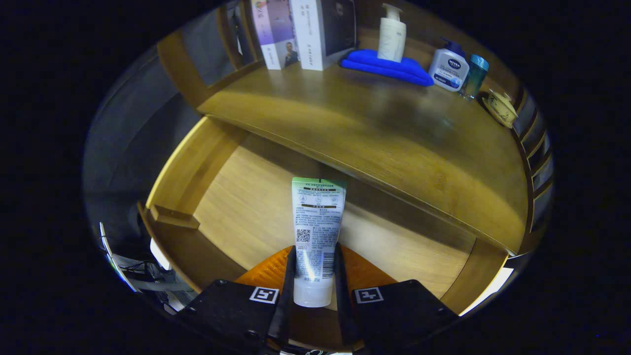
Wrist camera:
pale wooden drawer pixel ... (246, 197)
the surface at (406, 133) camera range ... 12 cm.
